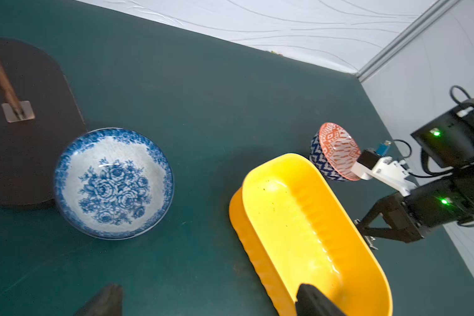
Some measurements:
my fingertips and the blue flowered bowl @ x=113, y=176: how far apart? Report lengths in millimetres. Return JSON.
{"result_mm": 208}
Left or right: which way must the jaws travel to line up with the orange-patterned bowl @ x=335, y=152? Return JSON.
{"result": "right"}
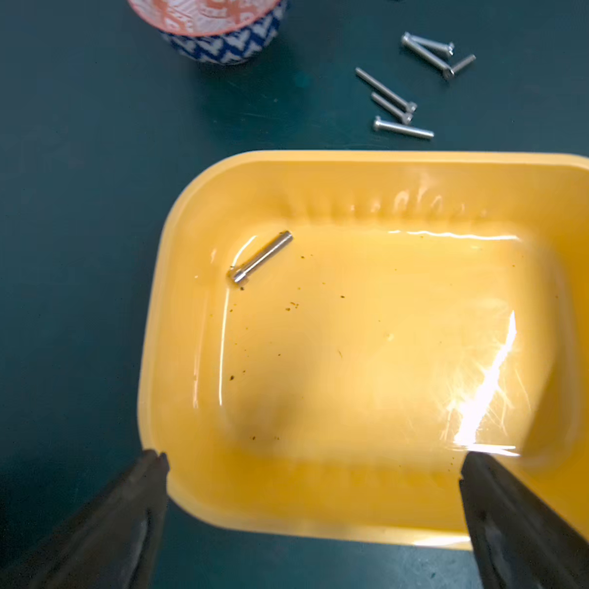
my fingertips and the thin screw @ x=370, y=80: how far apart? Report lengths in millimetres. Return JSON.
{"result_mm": 253}
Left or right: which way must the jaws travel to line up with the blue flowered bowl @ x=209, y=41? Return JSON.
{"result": "left"}
